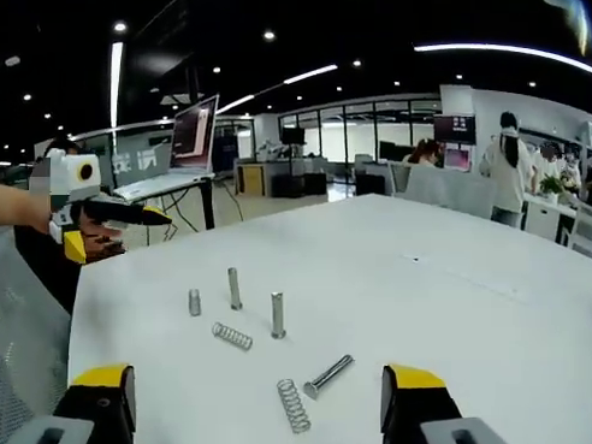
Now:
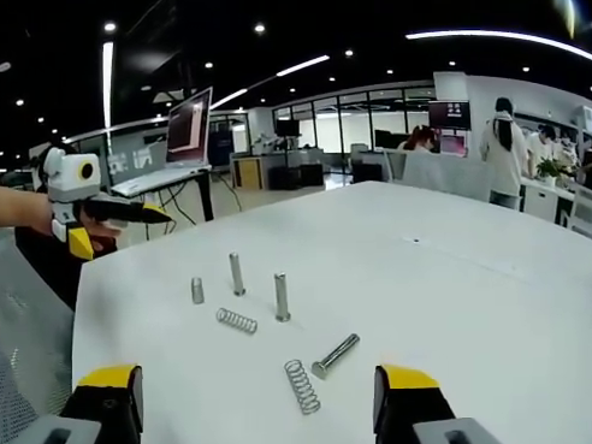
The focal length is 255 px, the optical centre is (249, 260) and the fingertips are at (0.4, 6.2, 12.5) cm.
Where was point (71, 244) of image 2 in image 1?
[66, 247]
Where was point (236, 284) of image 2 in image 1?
[233, 298]
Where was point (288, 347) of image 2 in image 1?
[281, 365]
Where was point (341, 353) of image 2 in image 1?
[334, 374]
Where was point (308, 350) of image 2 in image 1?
[301, 369]
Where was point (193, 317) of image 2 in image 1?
[189, 328]
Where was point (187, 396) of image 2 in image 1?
[181, 408]
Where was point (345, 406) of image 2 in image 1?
[337, 425]
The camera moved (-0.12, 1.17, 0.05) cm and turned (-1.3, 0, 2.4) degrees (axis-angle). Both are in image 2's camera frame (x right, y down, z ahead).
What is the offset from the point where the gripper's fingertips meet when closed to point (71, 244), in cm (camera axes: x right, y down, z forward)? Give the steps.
In image 1: (66, 247)
Lens distortion: too large to triangulate
Estimated depth ≈ 24.5 cm
Right of the camera ≈ -20.7 cm
Down from the camera ≈ -1.8 cm
From the fingertips = (right, down, depth) - fingertips = (-20.7, -1.8, 24.5) - (0.4, 6.2, 12.5) = (-21.1, -8.0, 12.0) cm
If I closed now, would that point be between the fingertips? no
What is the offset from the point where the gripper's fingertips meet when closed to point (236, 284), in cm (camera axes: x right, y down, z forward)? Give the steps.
In image 1: (233, 298)
Lens distortion: small
With the camera's turn undone = (233, 298) rotated by (1.3, 0, -2.4) degrees = (235, 293)
Parallax in y = 293 - 284 = 9 px, too small to triangulate
Estimated depth ≈ 34.4 cm
Right of the camera = (x - centre x) · depth / focal length = (236 - 249) · 34.4 / 255 = -1.8 cm
Down from the camera = (y - centre y) · depth / focal length = (284 - 260) · 34.4 / 255 = 3.2 cm
From the fingertips = (right, down, depth) - fingertips = (-1.8, 3.2, 34.4) - (0.4, 6.2, 12.5) = (-2.2, -3.0, 21.9) cm
If I closed now, would that point be between the fingertips? no
